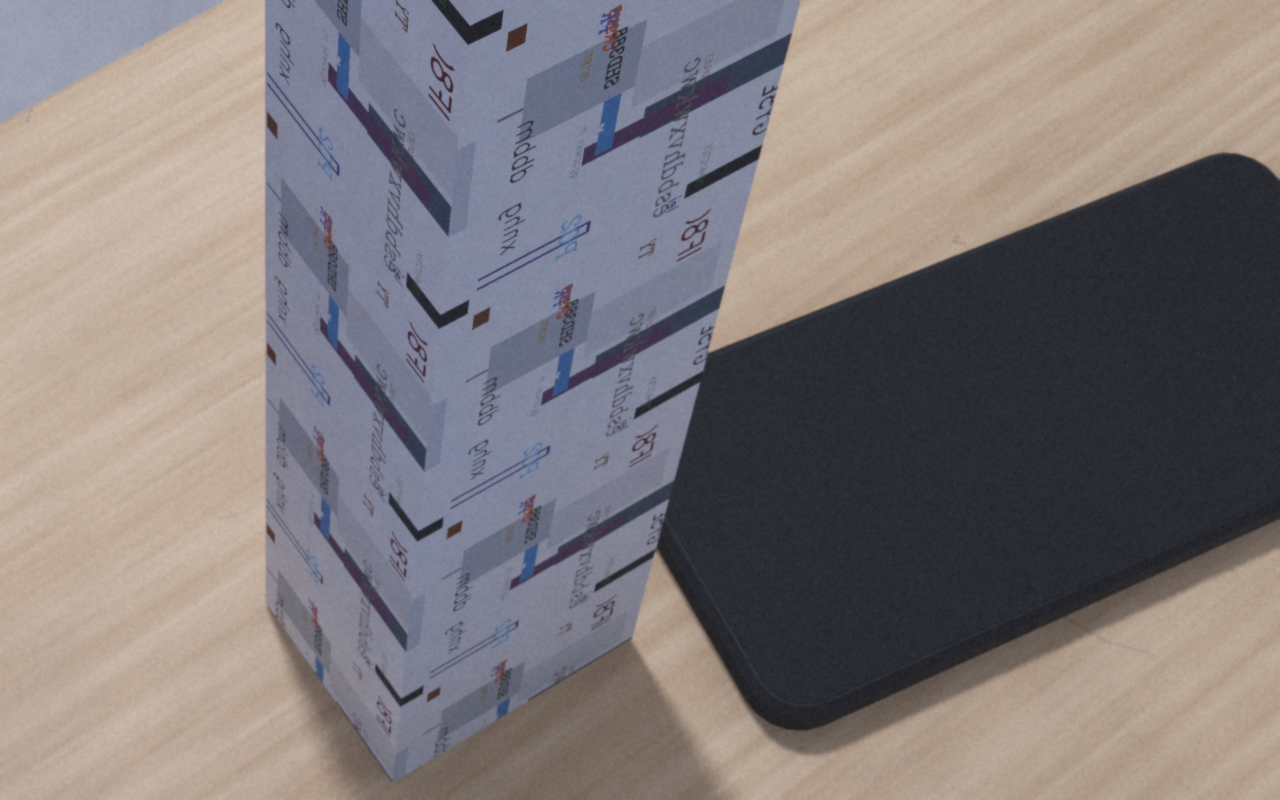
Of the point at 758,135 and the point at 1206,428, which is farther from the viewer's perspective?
the point at 1206,428

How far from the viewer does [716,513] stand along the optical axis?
0.476 m

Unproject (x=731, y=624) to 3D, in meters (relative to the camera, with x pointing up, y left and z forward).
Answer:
(-0.038, -0.016, 0.465)

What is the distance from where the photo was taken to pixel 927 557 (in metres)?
0.477

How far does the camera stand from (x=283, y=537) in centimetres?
43.6

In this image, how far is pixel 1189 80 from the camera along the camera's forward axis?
550 mm

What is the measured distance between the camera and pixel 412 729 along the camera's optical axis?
437mm

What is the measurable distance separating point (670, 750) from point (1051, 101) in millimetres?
164

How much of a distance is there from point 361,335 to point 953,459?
0.532ft

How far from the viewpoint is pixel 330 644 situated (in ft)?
1.452

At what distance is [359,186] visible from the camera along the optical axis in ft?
1.083

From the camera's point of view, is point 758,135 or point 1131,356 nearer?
point 758,135

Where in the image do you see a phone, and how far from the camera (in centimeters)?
(985,443), 49.0 centimeters

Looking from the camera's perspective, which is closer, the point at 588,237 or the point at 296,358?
the point at 588,237

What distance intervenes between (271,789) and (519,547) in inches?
2.98

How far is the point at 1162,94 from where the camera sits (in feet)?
1.795

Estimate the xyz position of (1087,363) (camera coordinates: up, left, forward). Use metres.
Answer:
(0.007, -0.083, 0.502)

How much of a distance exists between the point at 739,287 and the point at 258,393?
9.3 centimetres
